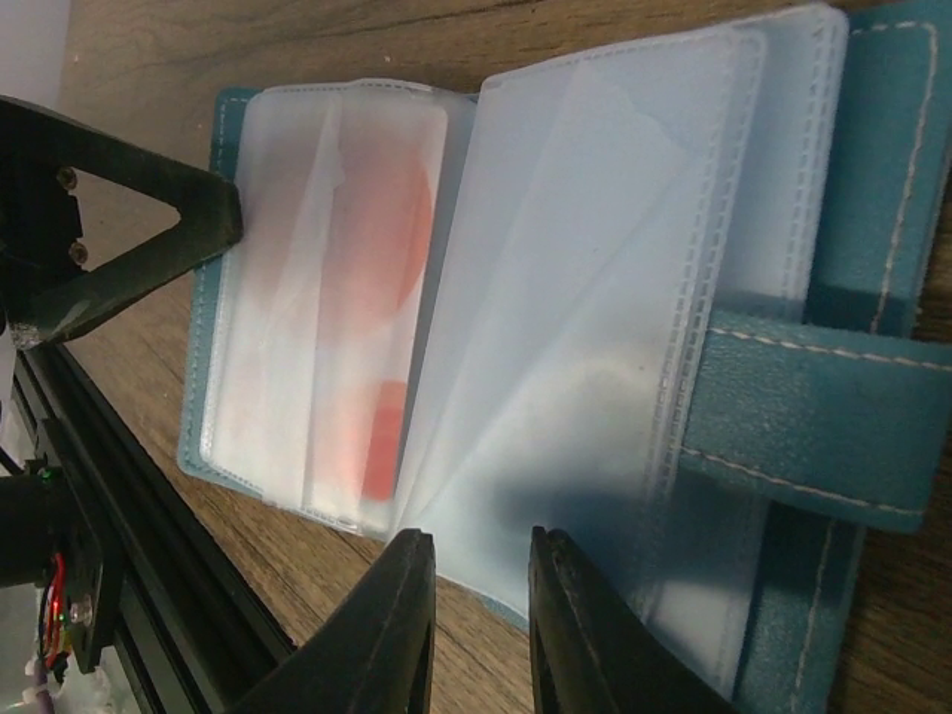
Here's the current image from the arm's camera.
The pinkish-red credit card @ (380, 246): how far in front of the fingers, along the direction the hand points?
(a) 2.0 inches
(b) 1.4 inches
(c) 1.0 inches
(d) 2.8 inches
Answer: a
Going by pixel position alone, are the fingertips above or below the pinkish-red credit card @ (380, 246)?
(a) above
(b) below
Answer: b
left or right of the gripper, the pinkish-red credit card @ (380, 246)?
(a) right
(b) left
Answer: b
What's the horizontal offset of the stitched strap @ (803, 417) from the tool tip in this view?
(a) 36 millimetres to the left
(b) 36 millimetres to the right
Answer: b
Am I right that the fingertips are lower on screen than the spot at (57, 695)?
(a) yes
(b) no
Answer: b
